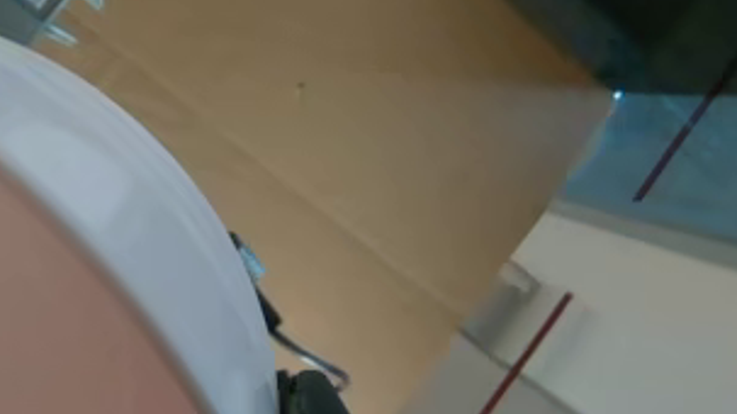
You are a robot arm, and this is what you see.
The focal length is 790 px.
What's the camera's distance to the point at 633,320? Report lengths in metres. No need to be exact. 2.92m.
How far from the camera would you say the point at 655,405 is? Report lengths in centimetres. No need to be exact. 279cm.
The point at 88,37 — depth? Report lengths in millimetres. 996mm.
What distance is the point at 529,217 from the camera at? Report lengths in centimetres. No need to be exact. 129cm.
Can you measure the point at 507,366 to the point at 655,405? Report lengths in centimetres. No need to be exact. 79cm.
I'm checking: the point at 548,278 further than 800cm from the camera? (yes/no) No.
